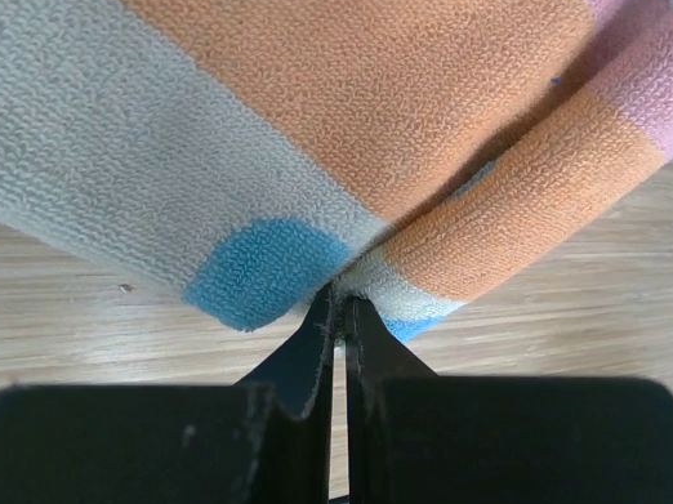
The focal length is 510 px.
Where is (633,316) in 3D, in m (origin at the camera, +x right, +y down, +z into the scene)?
(0.158, 0.034, 0.263)

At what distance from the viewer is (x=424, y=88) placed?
109mm

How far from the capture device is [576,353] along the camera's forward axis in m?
0.27

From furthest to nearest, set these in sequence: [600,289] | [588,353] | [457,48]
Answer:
1. [588,353]
2. [600,289]
3. [457,48]

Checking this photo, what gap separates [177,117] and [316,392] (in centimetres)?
5.8

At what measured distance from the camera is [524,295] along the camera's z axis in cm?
20.8

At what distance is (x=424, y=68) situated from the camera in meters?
0.11

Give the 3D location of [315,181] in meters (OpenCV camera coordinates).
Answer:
(-0.005, -0.016, 0.112)

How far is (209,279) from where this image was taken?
113 millimetres

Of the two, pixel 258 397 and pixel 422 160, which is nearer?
pixel 258 397

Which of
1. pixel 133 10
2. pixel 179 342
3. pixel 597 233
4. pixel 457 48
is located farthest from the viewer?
pixel 597 233

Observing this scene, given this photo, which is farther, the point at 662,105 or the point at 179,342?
the point at 179,342

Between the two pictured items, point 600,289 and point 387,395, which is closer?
point 387,395

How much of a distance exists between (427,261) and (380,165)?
0.03 metres

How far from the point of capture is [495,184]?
0.12m

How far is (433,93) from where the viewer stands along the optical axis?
0.361 feet

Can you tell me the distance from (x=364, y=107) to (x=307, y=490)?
7.7 centimetres

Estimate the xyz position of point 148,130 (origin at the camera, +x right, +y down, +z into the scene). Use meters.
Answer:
(-0.035, -0.023, 0.095)

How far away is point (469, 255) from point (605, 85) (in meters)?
0.05

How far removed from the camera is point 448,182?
0.12m

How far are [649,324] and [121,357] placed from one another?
270 millimetres

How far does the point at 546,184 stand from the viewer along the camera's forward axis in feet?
0.39

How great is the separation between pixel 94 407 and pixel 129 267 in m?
0.08
